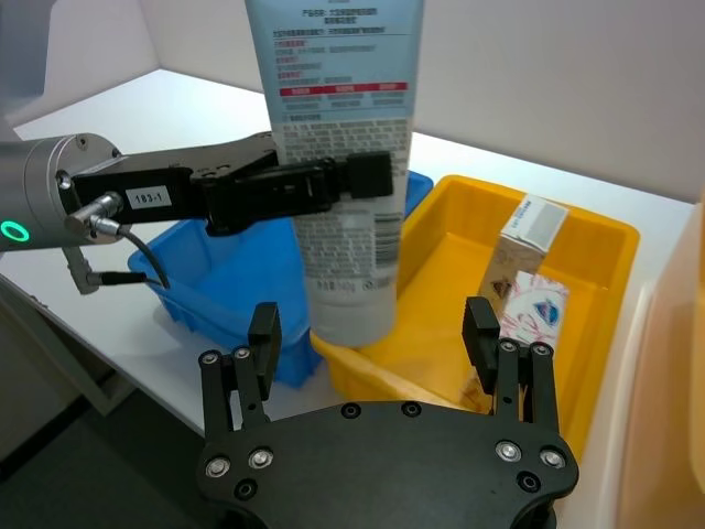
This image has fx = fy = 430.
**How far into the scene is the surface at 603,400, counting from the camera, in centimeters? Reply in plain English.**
Looking through the camera, the surface at 603,400 is about 32.1cm away.

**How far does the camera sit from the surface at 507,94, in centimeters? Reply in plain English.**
The surface at 507,94 sits 52.0cm from the camera.

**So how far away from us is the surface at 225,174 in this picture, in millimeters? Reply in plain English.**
In this image, the depth of the surface at 225,174 is roughly 162mm.

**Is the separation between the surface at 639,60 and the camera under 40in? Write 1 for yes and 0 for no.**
1

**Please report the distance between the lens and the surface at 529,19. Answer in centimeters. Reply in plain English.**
In this image, the depth of the surface at 529,19 is roughly 45.3cm.

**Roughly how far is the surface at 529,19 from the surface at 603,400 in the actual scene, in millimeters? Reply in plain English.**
Measured point to point, the surface at 529,19 and the surface at 603,400 are 384mm apart.

